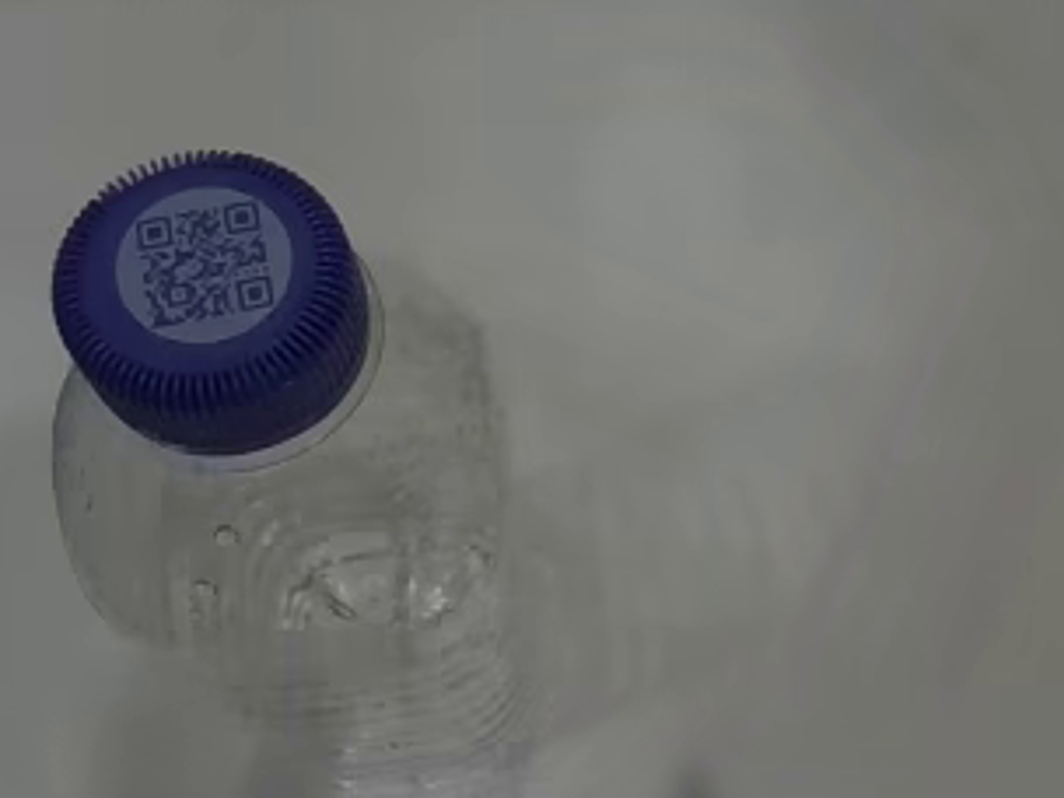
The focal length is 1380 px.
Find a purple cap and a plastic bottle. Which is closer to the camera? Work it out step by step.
Purple cap: at (204, 302), depth ≈ 14.1 cm
Plastic bottle: at (320, 488), depth ≈ 16.4 cm
Compare the depths: 14.1 < 16.4
Answer: purple cap
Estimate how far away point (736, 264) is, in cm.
38.3
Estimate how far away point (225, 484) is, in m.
0.157
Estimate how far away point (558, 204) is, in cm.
38.5
